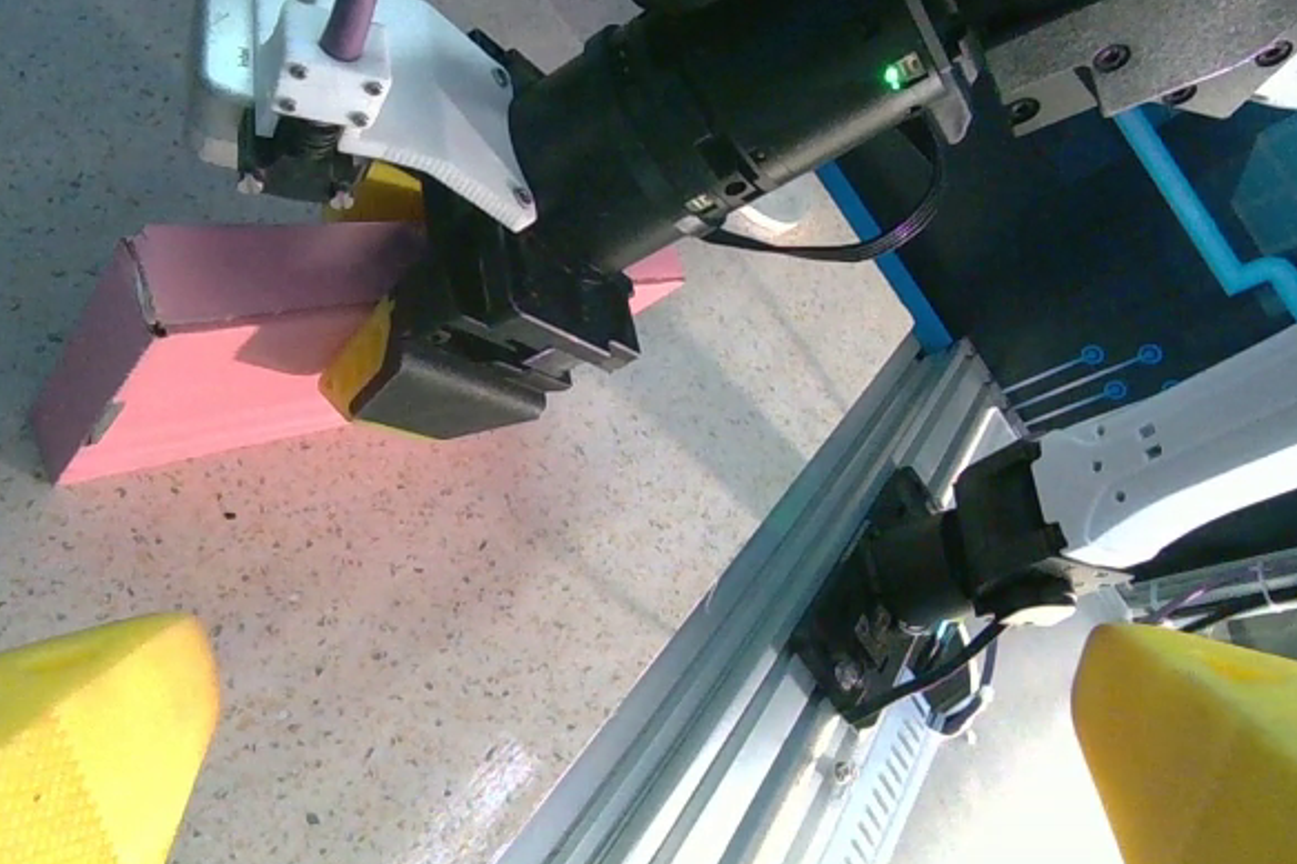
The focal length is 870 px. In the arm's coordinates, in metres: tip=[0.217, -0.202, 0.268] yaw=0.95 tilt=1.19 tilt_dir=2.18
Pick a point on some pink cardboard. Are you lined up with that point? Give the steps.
Pink cardboard: at (212, 327)
Where the gripper would land, going straight down: (102, 826)
Gap right in the picture ≈ -0.034 m (as if seen from straight overhead; perspective puts the point's pixel right of the landing spot)
Gap up in the picture ≈ 0.099 m
Picture right, in the arm's axes = (cos(yaw), sin(yaw)) = (cos(0.95), sin(0.95)) = (0.582, 0.813)
Picture up, in the arm's axes = (-sin(yaw), cos(yaw)) = (-0.813, 0.582)
Move = gap right × picture right + gap up × picture up = -0.034 × (0.582, 0.813) + 0.099 × (-0.813, 0.582) = (-0.100, 0.030) m
New position = tip + move = (0.217, -0.202) + (-0.100, 0.030) = (0.117, -0.172) m
Distance to move = √((-0.100)² + 0.030²) = 0.104 m
Lined up (within 0.02 m)? 0.104 ≥ 0.02, so no
